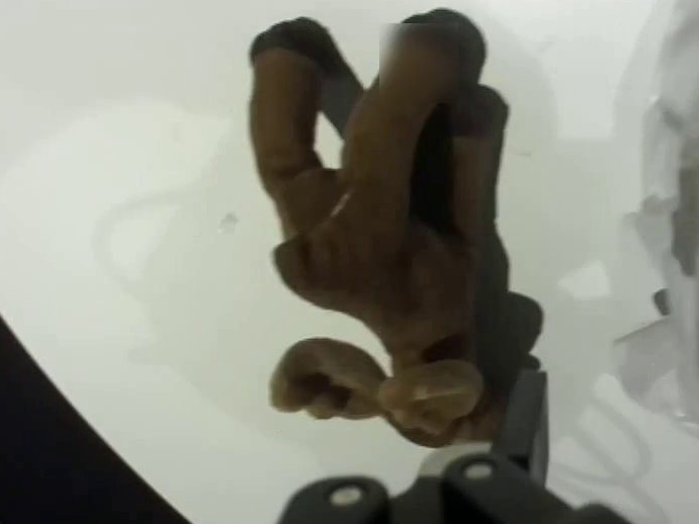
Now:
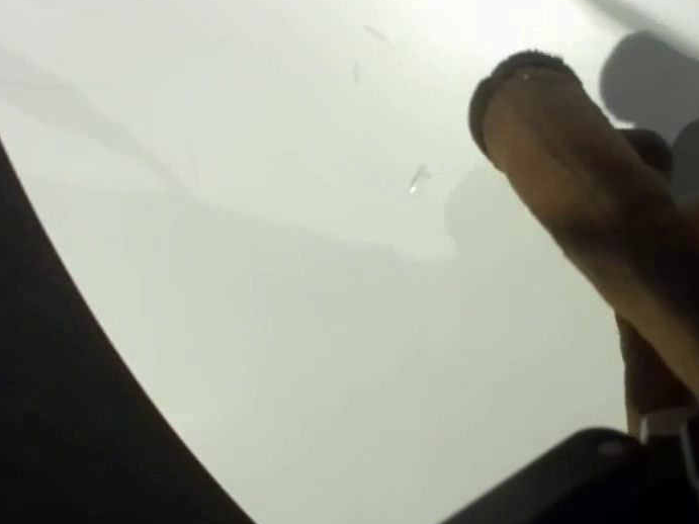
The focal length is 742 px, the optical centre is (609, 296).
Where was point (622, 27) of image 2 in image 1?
hidden
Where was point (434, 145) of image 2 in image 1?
[237, 195]
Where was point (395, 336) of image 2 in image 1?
[210, 325]
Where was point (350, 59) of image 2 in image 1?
[169, 121]
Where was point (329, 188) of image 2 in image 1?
[154, 211]
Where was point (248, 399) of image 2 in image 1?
[93, 350]
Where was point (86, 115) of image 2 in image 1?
out of view
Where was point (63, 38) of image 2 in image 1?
out of view
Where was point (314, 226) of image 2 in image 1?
[142, 235]
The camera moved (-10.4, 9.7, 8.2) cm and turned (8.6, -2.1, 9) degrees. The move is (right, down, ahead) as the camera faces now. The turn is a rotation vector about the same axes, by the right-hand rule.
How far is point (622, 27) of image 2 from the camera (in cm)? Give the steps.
In image 1: hidden, so can't triangulate
Depth by eye ≈ 27.7 cm
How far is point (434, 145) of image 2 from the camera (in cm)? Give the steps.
In image 1: (237, 195)
Lens distortion: small
With the camera's turn undone = (237, 195) rotated by (-8.6, 2.1, -9) degrees = (269, 363)
Parallax in y = 363 - 145 = 218 px
Pixels from centre = 363 - 296 = 67 px
Depth = (focal length · move down - pixels from centre · move ahead) / parallax = (742 · 9.7 - 67 · 8.2) / 218 = (7197.4 - 549.4) / 218 = 6648 / 218 = 30.5 cm
